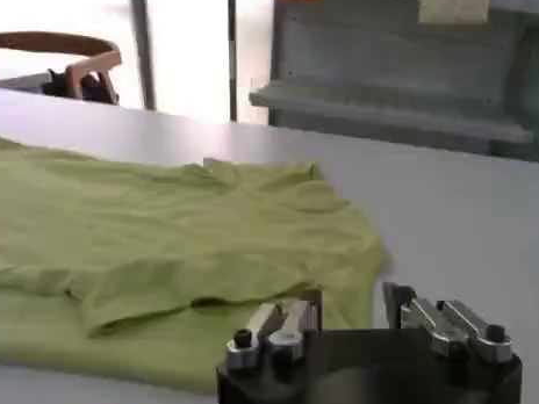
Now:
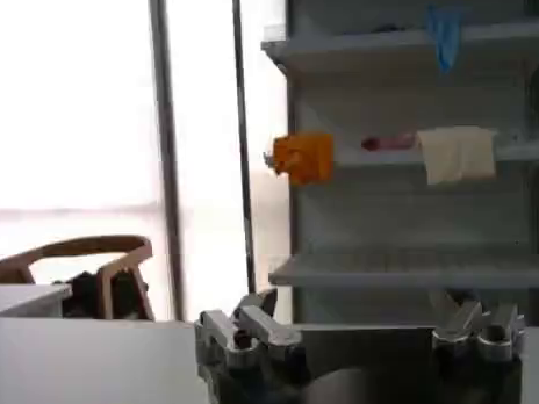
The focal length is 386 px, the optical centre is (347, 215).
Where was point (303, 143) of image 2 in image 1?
out of view
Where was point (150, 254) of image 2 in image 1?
[119, 60]
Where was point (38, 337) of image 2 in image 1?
[38, 107]
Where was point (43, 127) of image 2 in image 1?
out of view
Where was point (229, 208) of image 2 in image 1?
[205, 21]
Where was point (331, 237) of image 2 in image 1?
[312, 68]
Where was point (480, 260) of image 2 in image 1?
[450, 110]
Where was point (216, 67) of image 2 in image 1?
out of view
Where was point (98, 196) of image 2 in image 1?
out of view
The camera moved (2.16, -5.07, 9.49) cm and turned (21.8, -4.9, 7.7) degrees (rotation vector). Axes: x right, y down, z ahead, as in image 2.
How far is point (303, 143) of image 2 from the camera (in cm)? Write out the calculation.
In image 1: out of view, so can't triangulate
Estimated depth ≈ 114.0 cm
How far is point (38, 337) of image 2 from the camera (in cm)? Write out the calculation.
In image 1: (38, 107)
Lens distortion: small
Without the rotation = (38, 107) rotated by (-21.8, 4.9, -7.7) degrees = (91, 295)
Disparity in x = 91 - 38 = 53 px
Pixels from centre = 91 - 347 = -256 px
Depth = (focal length * move right - pixels from centre * move ahead) / disparity = (386 * 2.16 - (-256) * 9.49) / 53 = (833.76 - (-2429.44)) / 53 = 3263.2 / 53 = 61.6 cm
